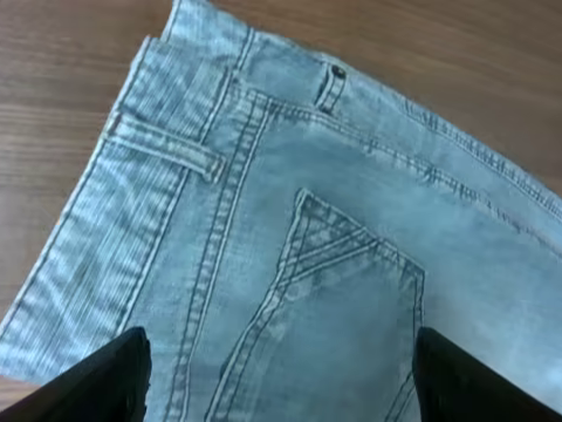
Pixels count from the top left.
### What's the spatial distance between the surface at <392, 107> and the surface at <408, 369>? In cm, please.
16.3 centimeters or so.

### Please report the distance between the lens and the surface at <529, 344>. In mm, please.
The camera is 295 millimeters from the surface at <529, 344>.

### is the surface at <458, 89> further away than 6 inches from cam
yep

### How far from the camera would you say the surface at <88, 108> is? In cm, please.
Approximately 18.6 centimeters.

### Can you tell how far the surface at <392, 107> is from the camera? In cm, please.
23.0 centimeters from the camera.

